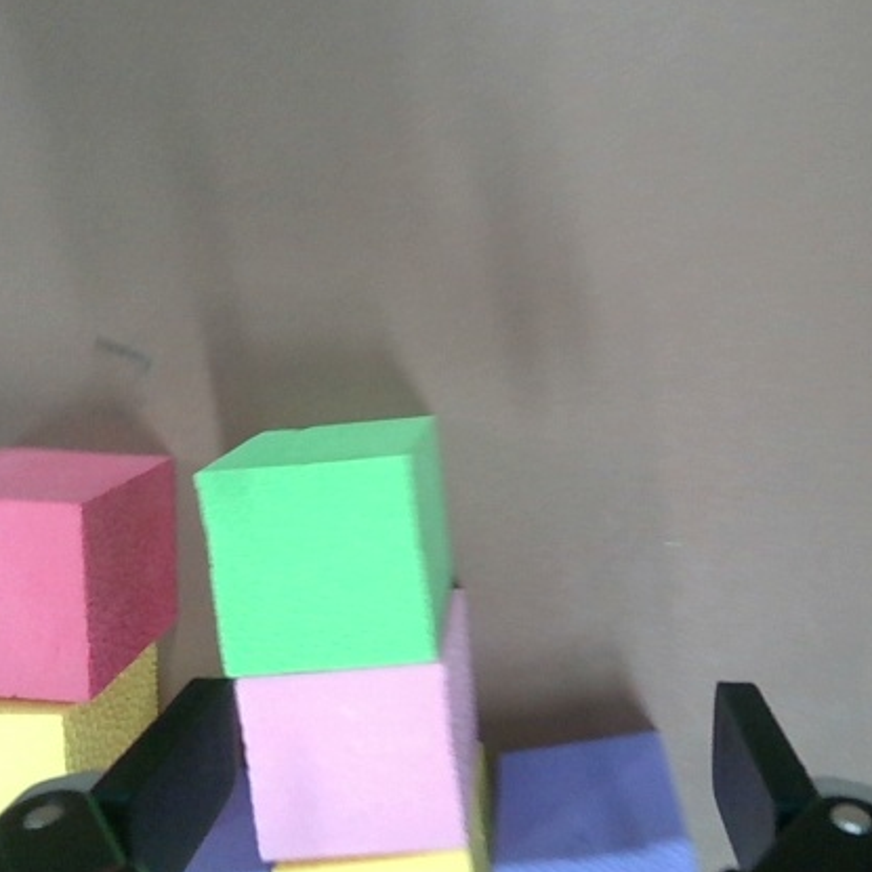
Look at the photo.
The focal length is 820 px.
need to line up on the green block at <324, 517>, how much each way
Left 0.044 m / up 0.031 m
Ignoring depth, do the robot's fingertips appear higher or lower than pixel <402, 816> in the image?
Higher
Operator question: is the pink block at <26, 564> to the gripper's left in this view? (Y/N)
Y
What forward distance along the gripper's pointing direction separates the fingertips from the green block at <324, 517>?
Around 0.058 m
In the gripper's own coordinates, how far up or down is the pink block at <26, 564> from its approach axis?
Up 0.017 m
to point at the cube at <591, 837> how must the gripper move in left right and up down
Right 0.030 m / down 0.071 m
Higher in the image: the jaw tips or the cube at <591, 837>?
The jaw tips
